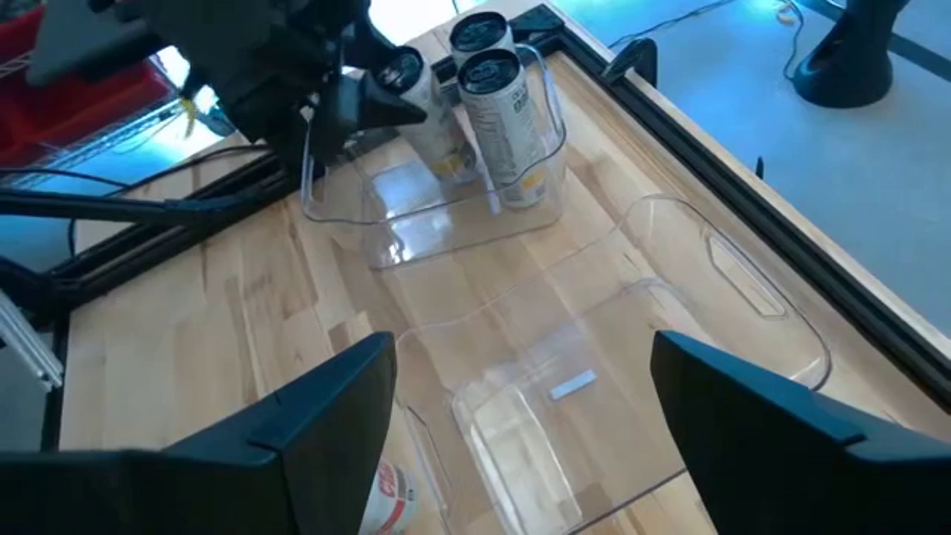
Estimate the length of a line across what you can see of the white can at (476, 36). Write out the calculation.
True size ≈ 5.4 cm
Edge pixels: (450, 44), (509, 28)
Size in pixels = √((509 - 450)² + (44 - 28)²) = 61 px
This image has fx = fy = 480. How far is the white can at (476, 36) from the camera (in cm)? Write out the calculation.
Depth = focal length · true size / size in pixels = 480 · 5.4 / 61 = 42.5 cm
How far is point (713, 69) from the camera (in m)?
1.72
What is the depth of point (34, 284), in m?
0.57
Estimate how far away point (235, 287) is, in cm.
56.6
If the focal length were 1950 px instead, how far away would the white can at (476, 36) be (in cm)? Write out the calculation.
Depth = focal length · true size / size in pixels = 1950 · 5.4 / 61 = 172.6 cm
